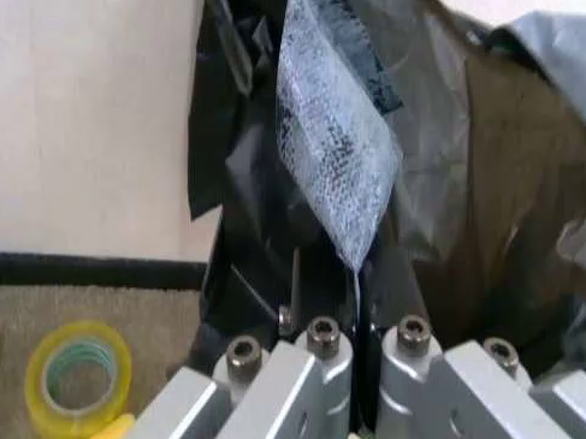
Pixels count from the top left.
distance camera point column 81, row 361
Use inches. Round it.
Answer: 21 inches
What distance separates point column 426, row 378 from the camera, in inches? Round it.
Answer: 3 inches
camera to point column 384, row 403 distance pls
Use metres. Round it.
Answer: 0.09 metres
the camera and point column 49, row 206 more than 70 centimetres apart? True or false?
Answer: false
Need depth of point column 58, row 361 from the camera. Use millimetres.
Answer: 512 millimetres
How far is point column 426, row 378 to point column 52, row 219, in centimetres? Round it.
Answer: 55 centimetres
